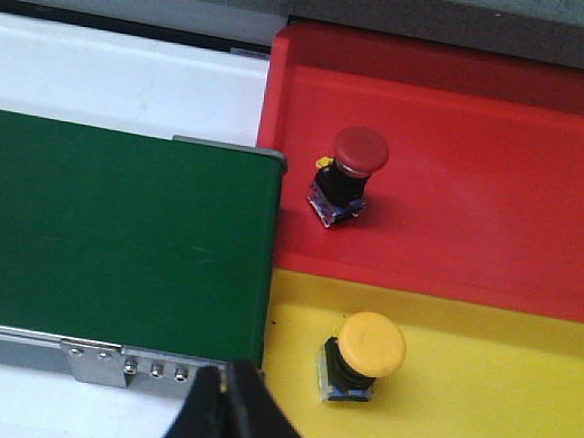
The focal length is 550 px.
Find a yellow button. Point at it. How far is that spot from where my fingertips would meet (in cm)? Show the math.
Where the fingertips would meet: pixel (235, 408), depth: about 11.7 cm
Yellow button: pixel (373, 347), depth: about 31.0 cm
Forward = object depth - fingertip depth = 31.0 - 11.7 = 19.3 cm
Right of the fingertips: about 8.2 cm
Down from the fingertips: about 1.9 cm
Total distance = sqrt(forward^2 + right^2 + down^2) = sqrt(19.3^2 + 8.2^2 + 1.9^2) = 21.1 cm
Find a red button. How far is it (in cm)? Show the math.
Location: (361, 146)
Edges: (335, 149), (388, 149)
Size in pixels = 388 - 335 = 53 px
Real size: about 3.5 cm
Depth = focal length * real size / size in pixels = 550 * 3.5 / 53 = 36.3 cm
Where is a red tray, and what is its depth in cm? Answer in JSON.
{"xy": [473, 218], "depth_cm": 44.6}
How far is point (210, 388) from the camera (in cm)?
10.0
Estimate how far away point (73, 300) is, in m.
0.313
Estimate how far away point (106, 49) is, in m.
0.508
